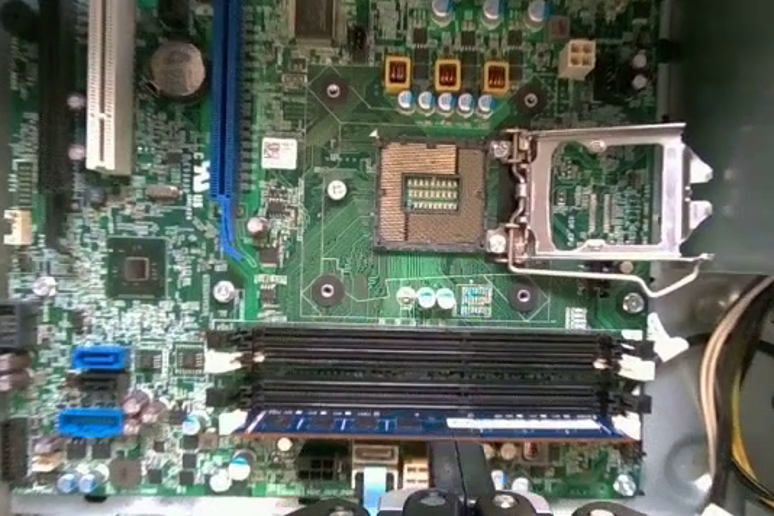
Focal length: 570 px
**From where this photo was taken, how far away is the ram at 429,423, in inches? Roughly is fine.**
About 8 in

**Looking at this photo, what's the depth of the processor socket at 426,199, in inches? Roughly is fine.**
About 9 in

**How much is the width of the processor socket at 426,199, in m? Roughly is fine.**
About 0.04 m

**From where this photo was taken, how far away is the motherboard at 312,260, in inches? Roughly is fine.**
About 9 in

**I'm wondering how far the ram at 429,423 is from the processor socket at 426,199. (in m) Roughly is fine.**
About 0.08 m

